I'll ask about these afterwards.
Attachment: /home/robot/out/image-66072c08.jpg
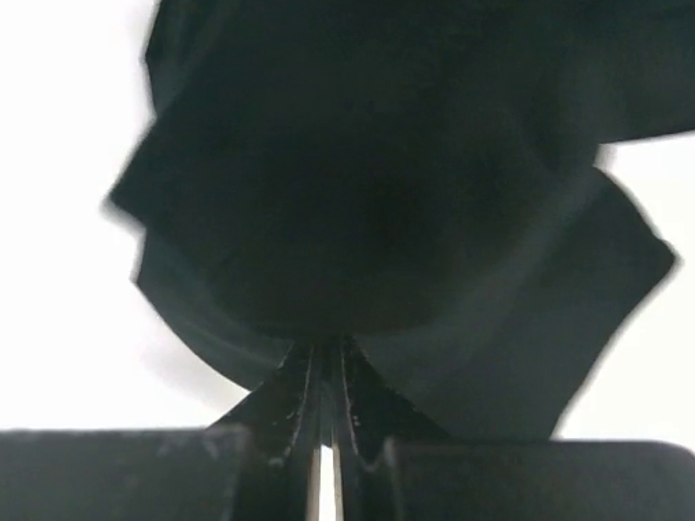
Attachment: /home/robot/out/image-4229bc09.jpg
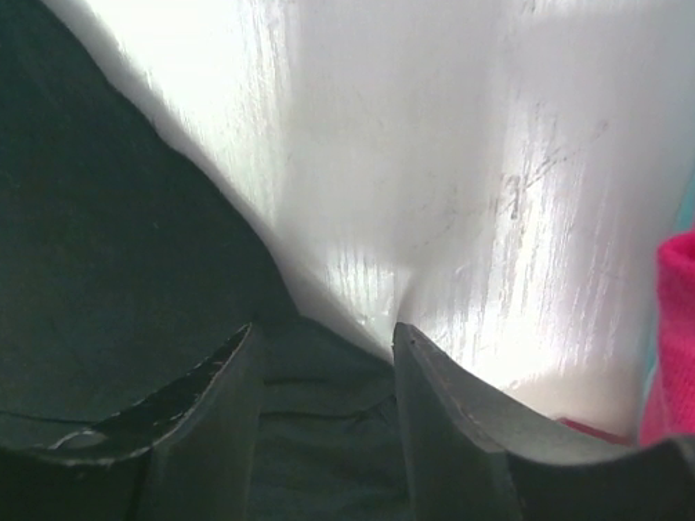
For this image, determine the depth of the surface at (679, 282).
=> 68 mm
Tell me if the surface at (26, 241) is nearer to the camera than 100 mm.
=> No
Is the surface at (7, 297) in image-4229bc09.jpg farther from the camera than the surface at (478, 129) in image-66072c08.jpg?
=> No
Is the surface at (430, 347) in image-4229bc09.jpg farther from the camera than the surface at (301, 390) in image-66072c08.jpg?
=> Yes
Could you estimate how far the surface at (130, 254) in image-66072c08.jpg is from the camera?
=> 269 mm
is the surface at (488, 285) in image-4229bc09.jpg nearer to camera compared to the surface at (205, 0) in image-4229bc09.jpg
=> No
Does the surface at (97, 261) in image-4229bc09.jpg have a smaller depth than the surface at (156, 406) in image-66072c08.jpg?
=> Yes
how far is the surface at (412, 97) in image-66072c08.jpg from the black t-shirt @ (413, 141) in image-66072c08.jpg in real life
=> 20 mm
